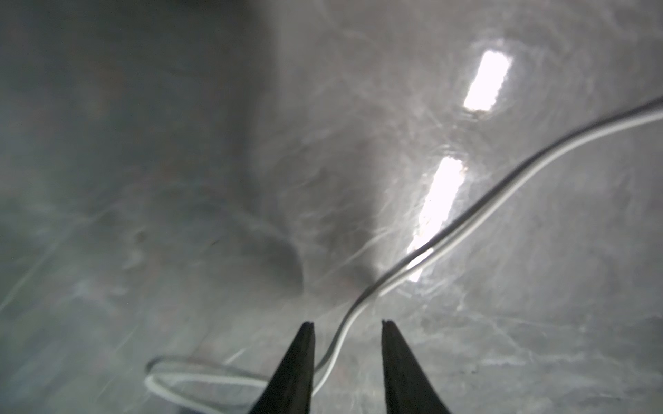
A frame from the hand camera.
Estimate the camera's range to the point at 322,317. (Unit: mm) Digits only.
116

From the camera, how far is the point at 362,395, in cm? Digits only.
15

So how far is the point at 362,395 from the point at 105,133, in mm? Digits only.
179

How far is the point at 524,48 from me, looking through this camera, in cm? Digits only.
6

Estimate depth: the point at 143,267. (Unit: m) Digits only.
0.11

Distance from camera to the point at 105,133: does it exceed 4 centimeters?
yep

